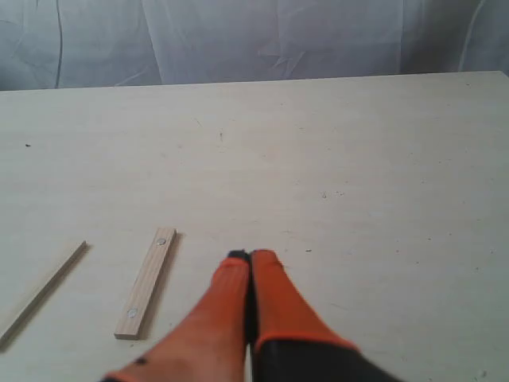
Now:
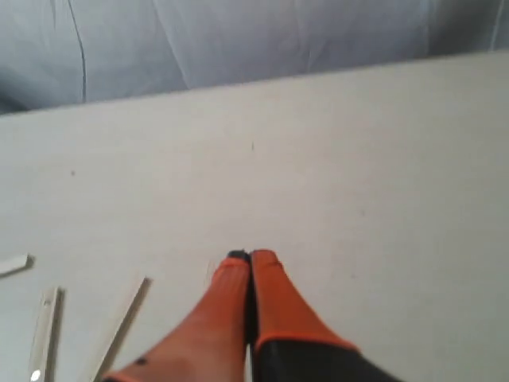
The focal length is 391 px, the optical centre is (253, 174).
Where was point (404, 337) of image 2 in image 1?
[357, 303]
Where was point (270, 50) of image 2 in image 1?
[250, 54]
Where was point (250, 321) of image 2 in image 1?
on the gripper
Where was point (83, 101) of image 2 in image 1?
[55, 87]
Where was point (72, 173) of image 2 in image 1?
[27, 141]
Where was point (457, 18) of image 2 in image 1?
[430, 40]
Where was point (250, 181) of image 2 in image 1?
[213, 159]
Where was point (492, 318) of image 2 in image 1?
[451, 289]
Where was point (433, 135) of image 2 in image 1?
[401, 131]
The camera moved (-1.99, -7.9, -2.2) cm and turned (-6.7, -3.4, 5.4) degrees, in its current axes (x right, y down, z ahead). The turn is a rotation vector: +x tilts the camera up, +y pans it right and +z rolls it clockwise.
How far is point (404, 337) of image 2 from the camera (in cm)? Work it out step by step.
Same point in image 1: (357, 303)
Lens distortion: small
Without the rotation = (357, 303) rotated by (6.7, 3.4, -5.4) degrees = (388, 245)
Disparity in y = 245 − 337 = -92 px
Pixels from centre = 245 − 174 = 71 px
Depth = (focal length × move down − pixels from centre × move ahead) / disparity = (391 × (-7.9) − 71 × (-2.2)) / (-92) = (-3088.9 − (-156.2)) / (-92) = -2932.7 / (-92) = 31.9 cm
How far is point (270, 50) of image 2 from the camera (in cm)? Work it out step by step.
Same point in image 1: (250, 54)
Lens distortion: small
Without the rotation = (250, 54) rotated by (6.7, 3.4, -5.4) degrees = (260, 2)
Disparity in y = 2 − 50 = -48 px
Pixels from centre = 2 − 174 = -172 px
Depth = (focal length × move down − pixels from centre × move ahead) / disparity = (391 × (-7.9) − (-172) × (-2.2)) / (-48) = (-3088.9 − 378.4) / (-48) = -3467.3 / (-48) = 72.2 cm
